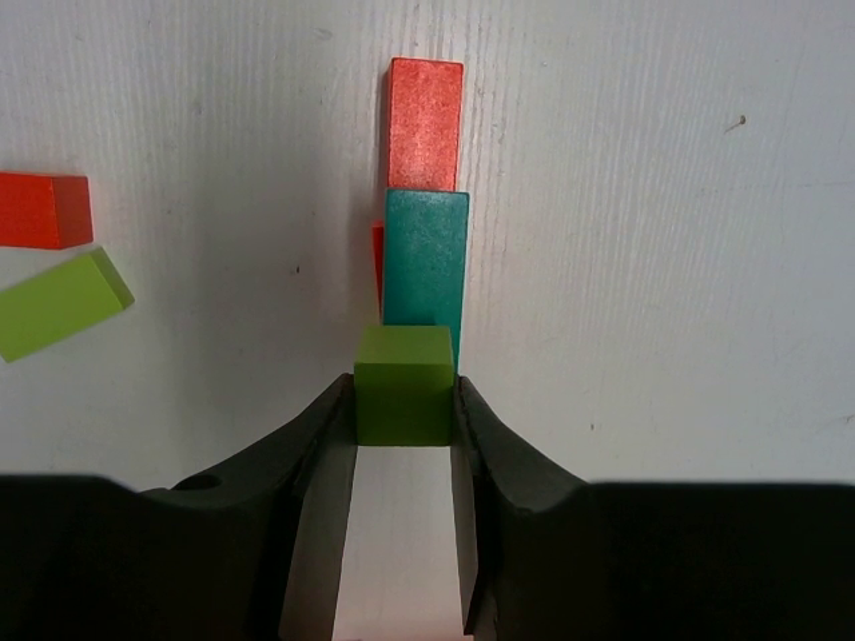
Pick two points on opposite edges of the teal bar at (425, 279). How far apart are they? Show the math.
Actual span ≈ 2.5 cm
Edges: (383, 277), (463, 282)
Span in pixels = √((463 - 383)² + (282 - 277)²) = 80 px
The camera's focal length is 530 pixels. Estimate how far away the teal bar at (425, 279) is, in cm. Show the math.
Distance = focal length × actual span / span in pixels = 530 × 2.5 / 80 = 16.6 cm
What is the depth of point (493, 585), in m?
0.060
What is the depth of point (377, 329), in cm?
15.3
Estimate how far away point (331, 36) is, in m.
0.194
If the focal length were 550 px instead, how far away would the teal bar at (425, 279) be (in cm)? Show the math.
Distance = focal length × actual span / span in pixels = 550 × 2.5 / 80 = 17.2 cm
